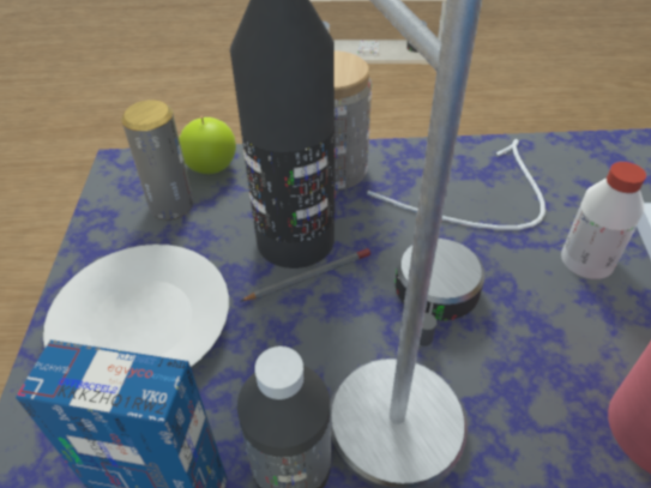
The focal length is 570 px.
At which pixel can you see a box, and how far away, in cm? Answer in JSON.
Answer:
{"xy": [127, 428], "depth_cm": 32.3}

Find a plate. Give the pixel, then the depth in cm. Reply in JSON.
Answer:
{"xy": [143, 303], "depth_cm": 57.7}

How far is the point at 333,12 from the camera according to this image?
2678mm

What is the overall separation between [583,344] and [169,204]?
0.451 metres

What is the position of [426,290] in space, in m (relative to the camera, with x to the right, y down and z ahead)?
(0.061, 0.028, 0.353)

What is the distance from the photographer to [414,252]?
1.090 ft

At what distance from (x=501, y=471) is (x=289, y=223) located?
0.284 meters

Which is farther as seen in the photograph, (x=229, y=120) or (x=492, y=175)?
(x=229, y=120)

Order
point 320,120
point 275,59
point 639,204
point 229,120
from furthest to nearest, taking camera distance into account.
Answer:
point 229,120 → point 639,204 → point 320,120 → point 275,59

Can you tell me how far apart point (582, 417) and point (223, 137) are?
0.477 metres

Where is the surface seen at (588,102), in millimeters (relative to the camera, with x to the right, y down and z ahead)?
(961, -519, 2121)

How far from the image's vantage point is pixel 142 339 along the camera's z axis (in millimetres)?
547

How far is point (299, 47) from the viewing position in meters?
0.442

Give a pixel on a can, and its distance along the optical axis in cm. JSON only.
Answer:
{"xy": [447, 281], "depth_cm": 55.4}

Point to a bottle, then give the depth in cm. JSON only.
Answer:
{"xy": [285, 427], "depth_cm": 36.9}

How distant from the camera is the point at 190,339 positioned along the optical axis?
1.775 ft

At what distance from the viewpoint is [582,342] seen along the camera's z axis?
0.547 metres

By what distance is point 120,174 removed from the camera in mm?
727

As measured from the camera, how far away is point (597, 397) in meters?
0.508

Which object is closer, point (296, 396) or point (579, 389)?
point (296, 396)

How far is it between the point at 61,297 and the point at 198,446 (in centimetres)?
27.4
